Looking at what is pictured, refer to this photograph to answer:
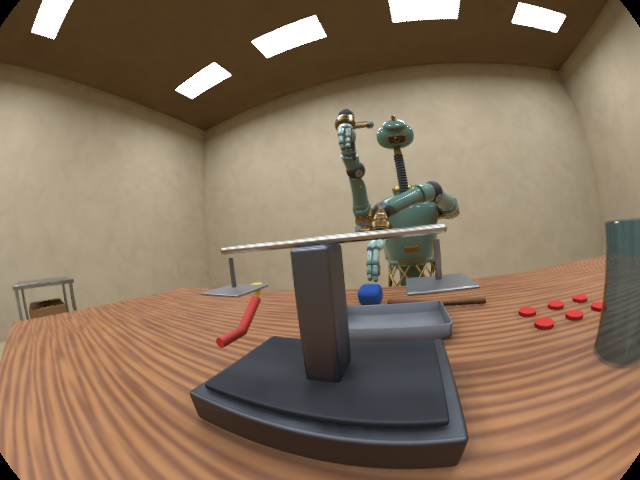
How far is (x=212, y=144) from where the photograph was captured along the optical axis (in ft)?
16.986

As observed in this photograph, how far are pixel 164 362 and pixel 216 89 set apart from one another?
5102mm

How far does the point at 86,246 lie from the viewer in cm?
243.9

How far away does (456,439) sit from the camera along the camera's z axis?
0.096 metres

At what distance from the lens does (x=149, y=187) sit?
3.778 meters

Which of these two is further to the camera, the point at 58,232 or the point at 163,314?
the point at 58,232

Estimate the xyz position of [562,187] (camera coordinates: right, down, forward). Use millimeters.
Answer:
(4574, -990, 2556)

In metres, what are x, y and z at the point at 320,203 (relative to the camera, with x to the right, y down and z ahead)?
(0.009, -0.670, 4.220)

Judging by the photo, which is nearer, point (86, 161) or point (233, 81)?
point (86, 161)

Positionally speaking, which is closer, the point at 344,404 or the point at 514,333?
the point at 344,404

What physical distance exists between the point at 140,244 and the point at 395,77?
594.5 cm

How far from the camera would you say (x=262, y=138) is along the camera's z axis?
4637 millimetres

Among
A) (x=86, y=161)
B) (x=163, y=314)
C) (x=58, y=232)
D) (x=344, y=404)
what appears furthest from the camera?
(x=86, y=161)

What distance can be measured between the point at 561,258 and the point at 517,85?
3.514m

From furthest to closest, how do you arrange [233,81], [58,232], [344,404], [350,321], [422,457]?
[233,81] → [58,232] → [350,321] → [344,404] → [422,457]

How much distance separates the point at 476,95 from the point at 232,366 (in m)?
5.100

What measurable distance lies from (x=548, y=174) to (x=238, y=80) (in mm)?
6223

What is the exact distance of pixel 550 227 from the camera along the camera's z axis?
8.911 feet

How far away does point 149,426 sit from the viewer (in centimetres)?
14.4

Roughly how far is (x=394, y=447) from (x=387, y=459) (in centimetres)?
1.7

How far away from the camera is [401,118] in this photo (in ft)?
11.950

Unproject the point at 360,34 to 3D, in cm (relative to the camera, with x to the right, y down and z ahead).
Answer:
(66.6, -337.7, 270.9)

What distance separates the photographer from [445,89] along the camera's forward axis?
10.820 ft
